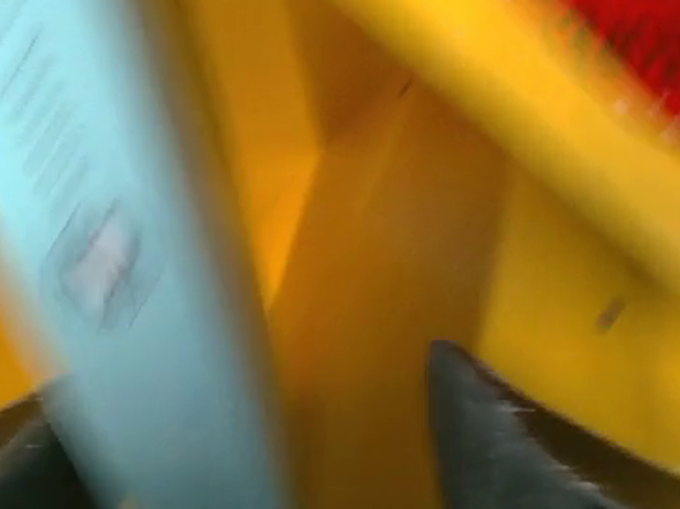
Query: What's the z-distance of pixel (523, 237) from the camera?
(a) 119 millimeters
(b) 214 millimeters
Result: b
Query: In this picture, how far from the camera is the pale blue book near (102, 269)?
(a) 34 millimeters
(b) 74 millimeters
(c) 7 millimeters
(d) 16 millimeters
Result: b
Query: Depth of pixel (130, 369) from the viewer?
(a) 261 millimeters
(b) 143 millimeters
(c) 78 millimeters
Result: c
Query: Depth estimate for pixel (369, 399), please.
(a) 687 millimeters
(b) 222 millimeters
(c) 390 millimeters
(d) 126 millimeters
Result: b
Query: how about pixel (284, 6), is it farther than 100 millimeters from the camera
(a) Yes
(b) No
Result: a
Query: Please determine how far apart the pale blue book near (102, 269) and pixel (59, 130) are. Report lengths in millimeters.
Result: 15 millimeters
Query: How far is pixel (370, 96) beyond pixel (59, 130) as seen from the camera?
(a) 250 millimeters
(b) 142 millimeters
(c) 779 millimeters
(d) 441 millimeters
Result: a
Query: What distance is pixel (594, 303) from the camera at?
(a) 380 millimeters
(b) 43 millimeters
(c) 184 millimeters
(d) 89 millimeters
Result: c
